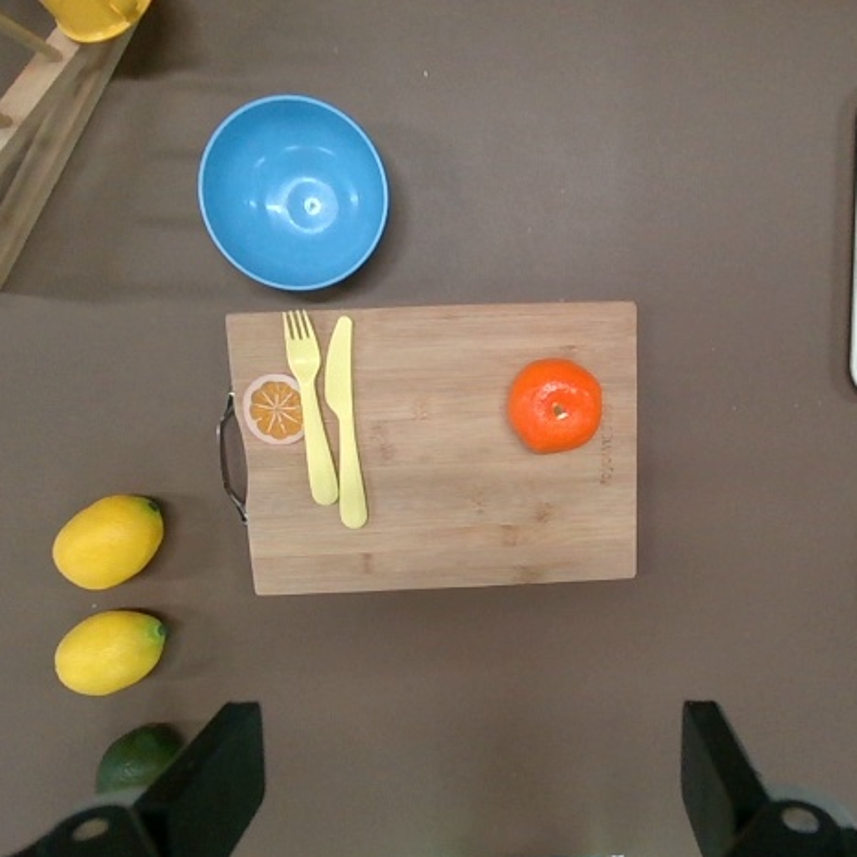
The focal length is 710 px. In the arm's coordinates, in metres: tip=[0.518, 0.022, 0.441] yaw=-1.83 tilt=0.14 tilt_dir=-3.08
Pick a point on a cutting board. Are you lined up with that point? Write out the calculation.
Cutting board: pixel (467, 509)
Where the gripper would land: (483, 407)
Gap right in the image: about -0.016 m
Gap up in the image: about -0.087 m
Image right, in the arm's axes = (cos(yaw), sin(yaw)) = (cos(-1.83), sin(-1.83)) = (-0.256, -0.967)
Image up, in the arm's axes = (-sin(yaw), cos(yaw)) = (0.967, -0.256)
Move = gap right * image right + gap up * image up = -0.016 * (-0.256, -0.967) + (-0.087) * (0.967, -0.256) = (-0.080, 0.038) m
Goal = tip + move = (0.518, 0.022) + (-0.080, 0.038) = (0.438, 0.060) m
Length of the move = sqrt((-0.080)^2 + 0.038^2) = 0.089 m
Lined up (within 0.02 m)? 0.089 >= 0.02, so no
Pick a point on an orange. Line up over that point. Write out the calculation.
Orange: pixel (556, 399)
Where the gripper would land: (483, 407)
Gap right in the image: about 0.056 m
Gap up in the image: about 0.014 m
Image right, in the arm's axes = (cos(yaw), sin(yaw)) = (cos(-1.83), sin(-1.83)) = (-0.256, -0.967)
Image up, in the arm's axes = (-sin(yaw), cos(yaw)) = (0.967, -0.256)
Move = gap right * image right + gap up * image up = 0.056 * (-0.256, -0.967) + 0.014 * (0.967, -0.256) = (-0.001, -0.058) m
Goal = tip + move = (0.518, 0.022) + (-0.001, -0.058) = (0.517, -0.036) m
Length of the move = sqrt((-0.001)^2 + (-0.058)^2) = 0.058 m
Lined up already (within 0.02 m)? 0.058 >= 0.02, so no
